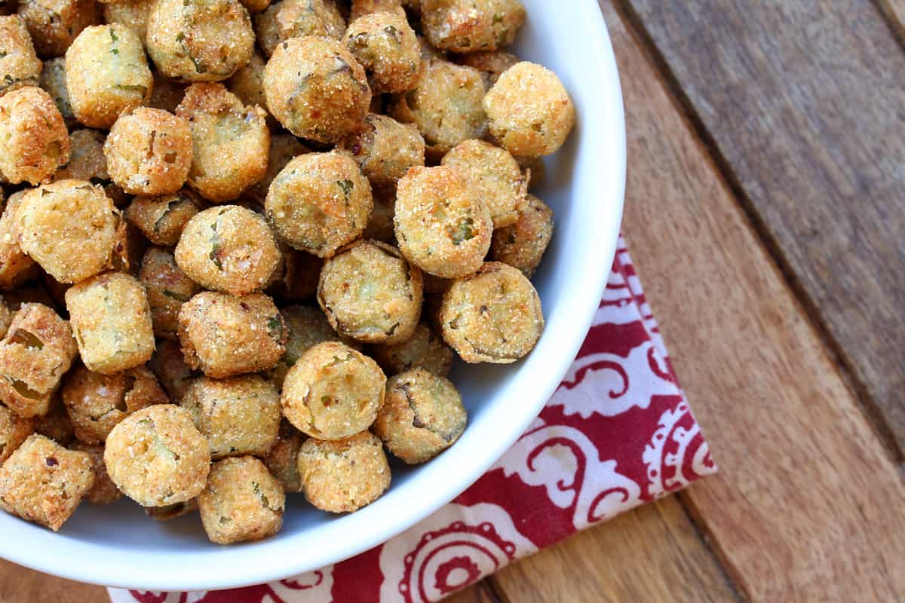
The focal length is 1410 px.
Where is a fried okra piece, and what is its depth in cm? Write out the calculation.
Position in the image: (223, 142)
Edge pixels: (211, 84), (236, 197)
Span in pixels = √((236 - 211)² + (197 - 84)²) = 116 px
True span ≈ 2.1 cm
Distance from the camera = focal length × true span / span in pixels = 1410 × 2.1 / 116 = 25.5 cm
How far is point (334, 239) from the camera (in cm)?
24.9
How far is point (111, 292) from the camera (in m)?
0.25
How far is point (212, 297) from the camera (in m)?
0.25
